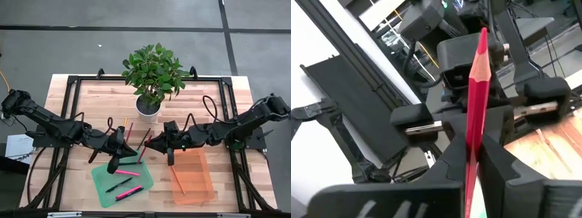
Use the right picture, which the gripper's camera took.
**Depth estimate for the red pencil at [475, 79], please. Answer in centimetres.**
The red pencil at [475, 79] sits about 7.5 cm away.

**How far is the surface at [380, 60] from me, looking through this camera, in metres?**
Roughly 3.694 m.

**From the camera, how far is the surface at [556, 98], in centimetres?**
Close to 18.4 cm.

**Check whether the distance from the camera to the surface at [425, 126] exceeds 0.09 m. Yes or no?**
Yes

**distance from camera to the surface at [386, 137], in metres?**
I'd say 3.245 m.

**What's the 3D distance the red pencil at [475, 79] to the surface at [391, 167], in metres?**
Estimated: 3.525 m.

